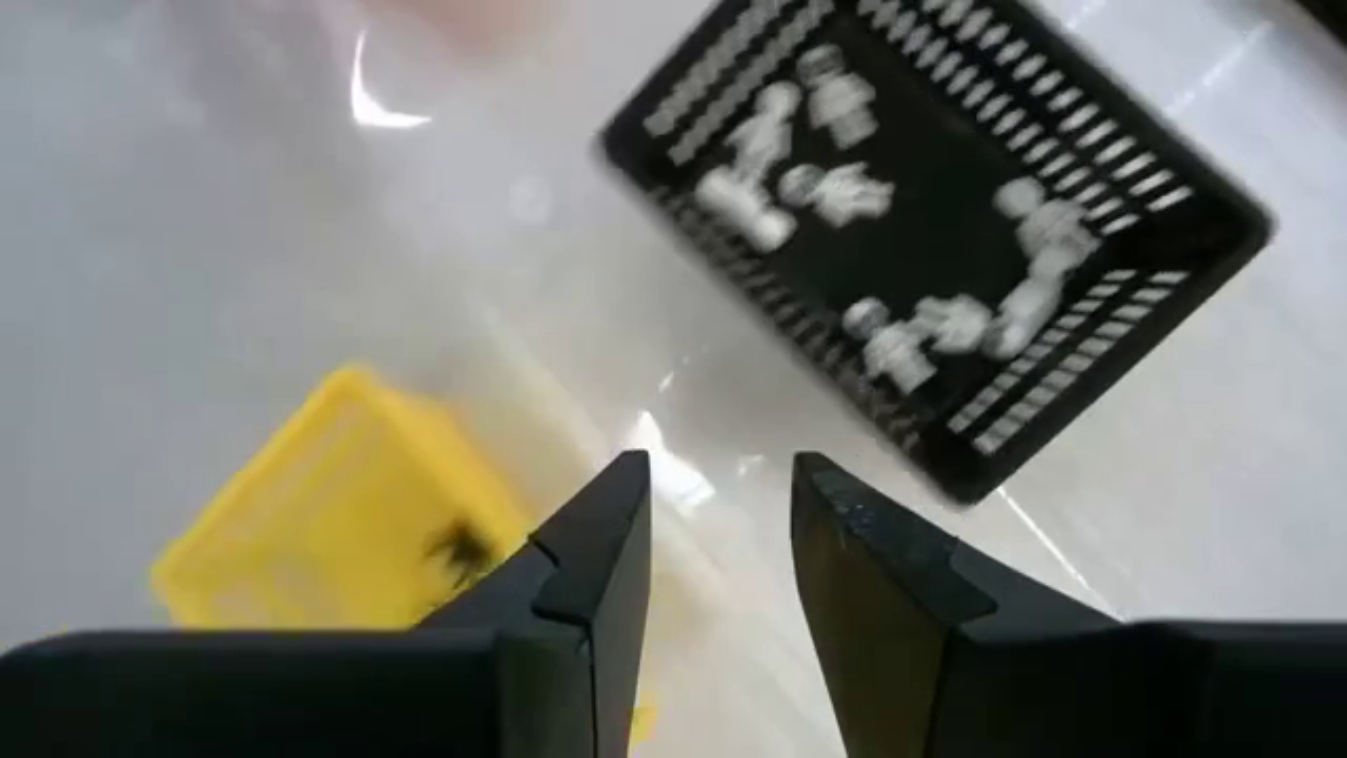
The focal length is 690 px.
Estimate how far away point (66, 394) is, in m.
0.31
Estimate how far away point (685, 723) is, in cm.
26.6
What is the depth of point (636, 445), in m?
0.27
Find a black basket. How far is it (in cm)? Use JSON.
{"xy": [927, 232], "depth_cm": 23.9}
